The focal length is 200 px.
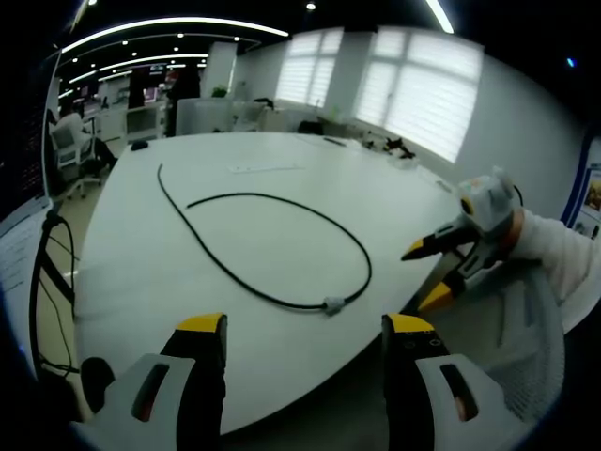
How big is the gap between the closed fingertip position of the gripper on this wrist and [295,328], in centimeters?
15.9

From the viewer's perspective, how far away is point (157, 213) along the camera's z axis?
1.187 ft

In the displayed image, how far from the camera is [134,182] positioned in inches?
17.11

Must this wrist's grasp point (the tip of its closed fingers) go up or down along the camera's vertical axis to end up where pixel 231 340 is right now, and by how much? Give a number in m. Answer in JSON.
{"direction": "down", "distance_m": 0.087}

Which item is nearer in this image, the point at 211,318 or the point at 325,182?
the point at 211,318

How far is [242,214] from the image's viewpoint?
0.434 meters

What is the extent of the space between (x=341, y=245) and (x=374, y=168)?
786 millimetres

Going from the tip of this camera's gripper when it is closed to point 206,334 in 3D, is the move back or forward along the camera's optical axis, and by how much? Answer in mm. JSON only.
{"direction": "back", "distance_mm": 37}

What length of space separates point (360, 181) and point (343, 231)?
39.7 cm

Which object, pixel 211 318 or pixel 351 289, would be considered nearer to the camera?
pixel 211 318

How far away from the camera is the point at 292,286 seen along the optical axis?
0.311 meters

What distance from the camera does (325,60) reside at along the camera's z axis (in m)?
2.559

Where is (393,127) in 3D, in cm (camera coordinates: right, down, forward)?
(121.1, -133.7, 223.2)

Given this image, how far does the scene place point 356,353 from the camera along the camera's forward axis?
9.13 inches

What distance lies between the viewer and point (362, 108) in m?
2.474

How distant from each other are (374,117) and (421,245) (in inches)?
108.31

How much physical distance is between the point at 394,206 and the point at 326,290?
498mm

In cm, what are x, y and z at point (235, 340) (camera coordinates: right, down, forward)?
(-8.8, 14.6, 21.5)

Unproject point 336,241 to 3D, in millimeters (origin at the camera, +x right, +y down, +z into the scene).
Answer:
(73, 31, 433)

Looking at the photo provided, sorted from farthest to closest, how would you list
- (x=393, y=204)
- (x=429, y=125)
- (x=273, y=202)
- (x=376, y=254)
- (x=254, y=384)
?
(x=429, y=125)
(x=393, y=204)
(x=273, y=202)
(x=376, y=254)
(x=254, y=384)

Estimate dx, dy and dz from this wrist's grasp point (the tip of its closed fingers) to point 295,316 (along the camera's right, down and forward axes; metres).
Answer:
(-0.015, 0.070, 0.151)

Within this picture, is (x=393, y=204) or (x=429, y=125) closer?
(x=393, y=204)

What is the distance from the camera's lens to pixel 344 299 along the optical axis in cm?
29.8

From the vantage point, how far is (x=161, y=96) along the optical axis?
3856mm

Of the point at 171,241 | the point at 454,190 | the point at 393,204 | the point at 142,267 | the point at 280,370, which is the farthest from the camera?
the point at 454,190

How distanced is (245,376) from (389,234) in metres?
0.470

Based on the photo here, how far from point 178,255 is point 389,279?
40.2 cm
